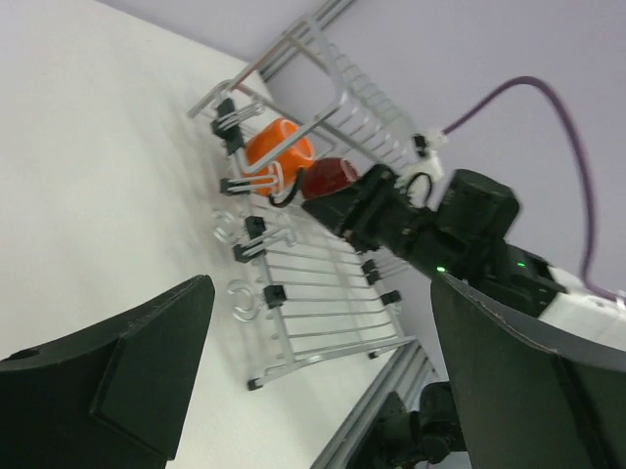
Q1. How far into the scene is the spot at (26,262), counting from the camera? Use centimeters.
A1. 31.8 centimeters

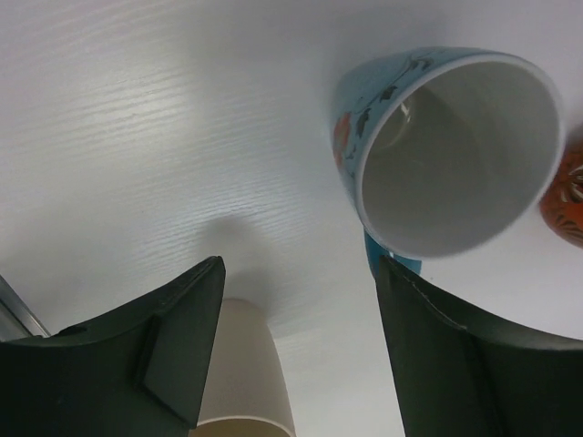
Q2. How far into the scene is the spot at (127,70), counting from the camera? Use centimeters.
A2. 19.2 centimeters

